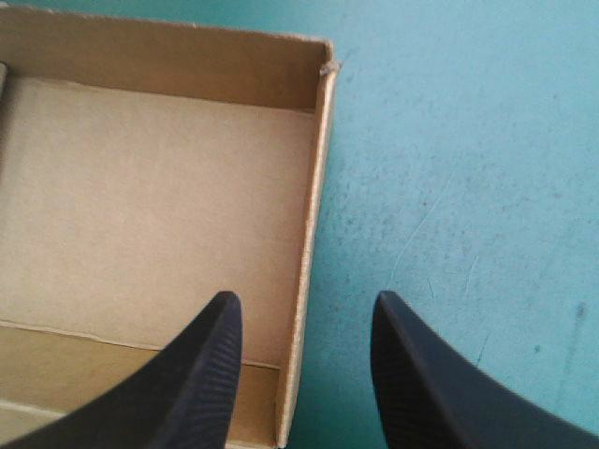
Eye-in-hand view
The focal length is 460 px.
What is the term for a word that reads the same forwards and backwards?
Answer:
A word that reads the same forwards and backwards is called a palindrome.
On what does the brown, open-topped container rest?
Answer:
The container rests on a teal surface.
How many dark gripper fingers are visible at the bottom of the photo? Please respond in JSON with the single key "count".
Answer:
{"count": 2}
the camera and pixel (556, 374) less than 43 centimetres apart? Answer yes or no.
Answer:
yes
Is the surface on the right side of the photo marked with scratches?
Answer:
Yes, it is.
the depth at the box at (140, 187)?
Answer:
That's 32.2 centimetres.
